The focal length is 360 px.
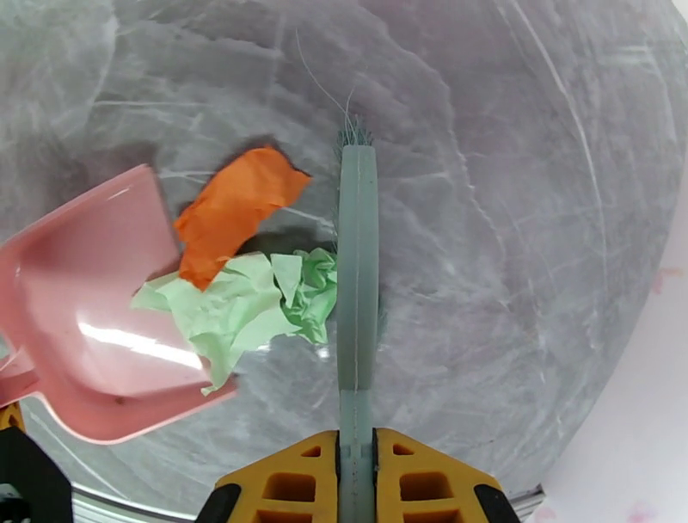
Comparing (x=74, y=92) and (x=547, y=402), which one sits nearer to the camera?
(x=74, y=92)

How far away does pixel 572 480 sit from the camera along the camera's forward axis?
39.0 cm

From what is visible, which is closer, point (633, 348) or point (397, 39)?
point (397, 39)

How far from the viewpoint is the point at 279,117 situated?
17.0cm

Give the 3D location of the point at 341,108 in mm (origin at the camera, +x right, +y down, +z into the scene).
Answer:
(-6, -79, 176)

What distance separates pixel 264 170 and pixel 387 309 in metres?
0.110

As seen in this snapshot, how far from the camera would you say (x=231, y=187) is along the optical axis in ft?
0.571

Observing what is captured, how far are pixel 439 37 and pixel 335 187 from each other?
0.108 m

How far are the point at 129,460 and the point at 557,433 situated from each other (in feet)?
1.474

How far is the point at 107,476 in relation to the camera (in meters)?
0.216

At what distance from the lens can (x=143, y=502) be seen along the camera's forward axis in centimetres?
23.5

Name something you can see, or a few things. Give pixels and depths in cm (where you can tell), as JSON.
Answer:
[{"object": "teal brush", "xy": [358, 257]}, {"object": "dustpan", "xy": [86, 301], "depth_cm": 16.7}, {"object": "orange paper scrap", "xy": [236, 211], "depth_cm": 17.8}]

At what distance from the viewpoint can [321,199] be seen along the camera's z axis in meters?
0.190

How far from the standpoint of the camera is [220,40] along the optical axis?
0.486 ft

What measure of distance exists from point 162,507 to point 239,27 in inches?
15.17

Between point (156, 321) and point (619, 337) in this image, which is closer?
point (156, 321)

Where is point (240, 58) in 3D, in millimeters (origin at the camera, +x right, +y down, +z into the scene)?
(-57, -102, 155)

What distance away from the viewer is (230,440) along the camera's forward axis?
0.229 m
